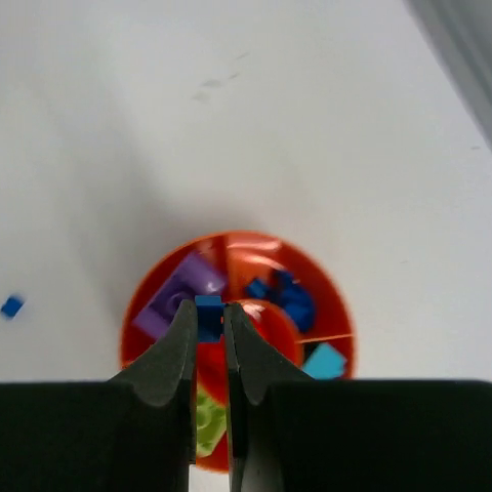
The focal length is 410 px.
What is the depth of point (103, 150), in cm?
34.9
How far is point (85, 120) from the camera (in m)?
0.351
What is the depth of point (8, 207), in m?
0.336
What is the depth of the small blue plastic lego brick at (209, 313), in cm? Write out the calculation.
Real span ≈ 1.6 cm
Edge pixels: (209, 295), (209, 341)
Apparent span = 341 − 295 = 46 px
Depth = focal length × real span / apparent span = 410 × 1.6 / 46 = 14.3 cm
